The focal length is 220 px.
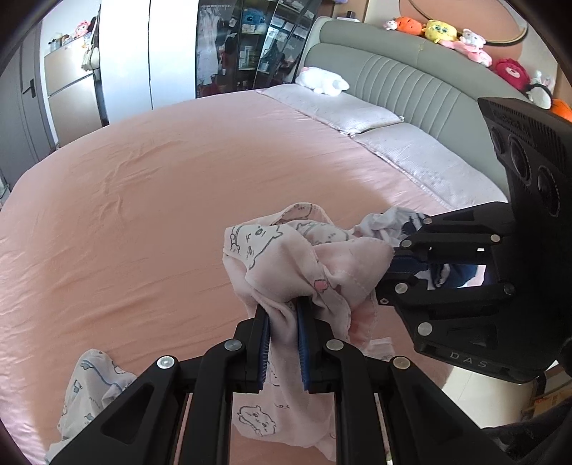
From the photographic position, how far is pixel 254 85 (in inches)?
69.48

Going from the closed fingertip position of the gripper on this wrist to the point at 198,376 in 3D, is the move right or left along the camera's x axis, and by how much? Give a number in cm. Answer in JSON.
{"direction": "left", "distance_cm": 2.8}

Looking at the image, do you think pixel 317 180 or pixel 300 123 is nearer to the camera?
pixel 317 180

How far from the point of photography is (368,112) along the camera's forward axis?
0.844m

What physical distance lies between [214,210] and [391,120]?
930 millimetres

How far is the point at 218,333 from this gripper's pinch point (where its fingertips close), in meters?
0.195

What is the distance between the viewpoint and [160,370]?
62 mm

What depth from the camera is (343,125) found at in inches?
30.76

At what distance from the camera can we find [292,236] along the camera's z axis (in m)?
0.111

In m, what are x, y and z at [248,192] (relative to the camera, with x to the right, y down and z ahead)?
(-0.075, -0.115, 0.473)

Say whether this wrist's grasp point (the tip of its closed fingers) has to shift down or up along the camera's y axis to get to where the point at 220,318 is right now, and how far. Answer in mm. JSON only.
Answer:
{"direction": "down", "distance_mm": 71}

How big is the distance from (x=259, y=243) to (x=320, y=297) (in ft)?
0.138

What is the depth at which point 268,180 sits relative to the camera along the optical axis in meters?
0.508

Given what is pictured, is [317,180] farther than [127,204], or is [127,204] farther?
[317,180]

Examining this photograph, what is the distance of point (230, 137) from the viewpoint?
2.079 feet

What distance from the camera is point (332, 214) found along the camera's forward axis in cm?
46.2

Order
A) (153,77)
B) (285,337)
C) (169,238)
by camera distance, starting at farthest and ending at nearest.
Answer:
(153,77) → (169,238) → (285,337)

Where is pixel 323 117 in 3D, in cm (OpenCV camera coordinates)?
(17.6, -55.1, 83.3)

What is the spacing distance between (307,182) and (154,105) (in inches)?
67.13

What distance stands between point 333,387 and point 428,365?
1.101 feet

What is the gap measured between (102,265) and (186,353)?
0.783 feet

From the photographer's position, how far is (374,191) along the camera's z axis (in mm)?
548

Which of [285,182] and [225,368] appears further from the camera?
[285,182]

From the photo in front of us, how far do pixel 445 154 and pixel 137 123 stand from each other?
132.6 centimetres

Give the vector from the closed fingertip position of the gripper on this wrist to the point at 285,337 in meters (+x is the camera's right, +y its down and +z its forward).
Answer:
(0.001, 0.012, -0.025)

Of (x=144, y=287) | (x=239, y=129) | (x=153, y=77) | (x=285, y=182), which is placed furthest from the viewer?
(x=153, y=77)

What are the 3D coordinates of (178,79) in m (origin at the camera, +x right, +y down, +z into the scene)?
(-0.862, -1.354, 1.284)
